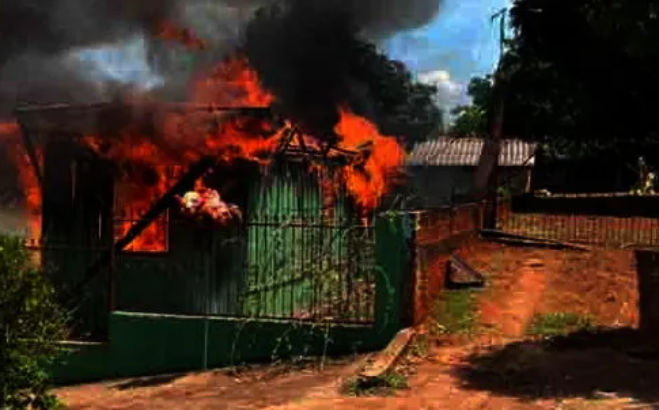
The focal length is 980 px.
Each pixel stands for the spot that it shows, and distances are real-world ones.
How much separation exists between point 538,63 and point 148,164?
684 inches

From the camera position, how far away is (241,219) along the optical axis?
1179 centimetres

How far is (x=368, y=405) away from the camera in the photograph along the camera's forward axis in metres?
7.70

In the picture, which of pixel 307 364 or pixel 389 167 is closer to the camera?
pixel 307 364

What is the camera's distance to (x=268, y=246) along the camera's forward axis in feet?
37.4

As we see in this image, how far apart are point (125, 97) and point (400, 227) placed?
5503mm

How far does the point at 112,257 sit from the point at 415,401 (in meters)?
4.66

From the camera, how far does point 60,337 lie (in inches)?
305

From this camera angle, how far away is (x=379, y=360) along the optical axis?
8.89 meters

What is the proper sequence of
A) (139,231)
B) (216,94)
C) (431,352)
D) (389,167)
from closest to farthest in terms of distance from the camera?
(431,352)
(139,231)
(216,94)
(389,167)

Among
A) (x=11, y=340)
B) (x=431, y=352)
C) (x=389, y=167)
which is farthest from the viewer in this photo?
(x=389, y=167)

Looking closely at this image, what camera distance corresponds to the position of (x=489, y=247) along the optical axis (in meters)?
14.6

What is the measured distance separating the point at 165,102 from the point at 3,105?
3192 mm

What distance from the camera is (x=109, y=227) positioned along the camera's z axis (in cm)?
1232

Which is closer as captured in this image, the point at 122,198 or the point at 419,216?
the point at 419,216

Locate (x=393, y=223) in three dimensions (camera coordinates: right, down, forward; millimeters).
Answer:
(641, 183, 9805)

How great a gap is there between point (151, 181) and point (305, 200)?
240 centimetres

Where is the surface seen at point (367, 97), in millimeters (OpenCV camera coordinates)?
(644, -1830, 16497)

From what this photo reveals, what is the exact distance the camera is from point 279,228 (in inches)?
439

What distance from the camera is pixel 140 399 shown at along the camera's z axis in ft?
31.0

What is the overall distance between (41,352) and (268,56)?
27.0 ft

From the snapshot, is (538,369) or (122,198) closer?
(538,369)

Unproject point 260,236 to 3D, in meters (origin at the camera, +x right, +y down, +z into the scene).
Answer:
(-0.81, 0.37, 11.41)
